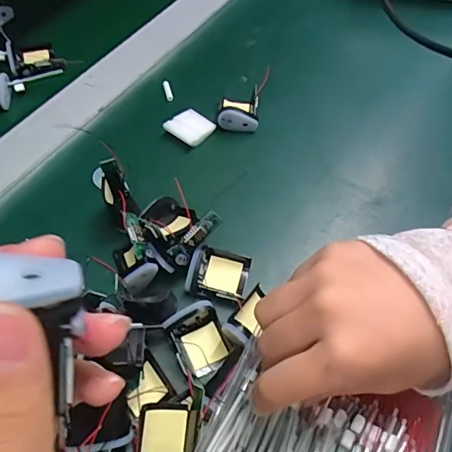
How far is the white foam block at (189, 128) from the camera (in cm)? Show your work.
Edge pixels: (162, 126), (216, 127)
Actual size: about 4.9 cm
Size in the image = sqrt((216 - 162)^2 + (127 - 126)^2) = 54 px
Focal length: about 450 px
Distance from the camera = focal length * actual size / size in the image = 450 * 4.9 / 54 = 40.8 cm
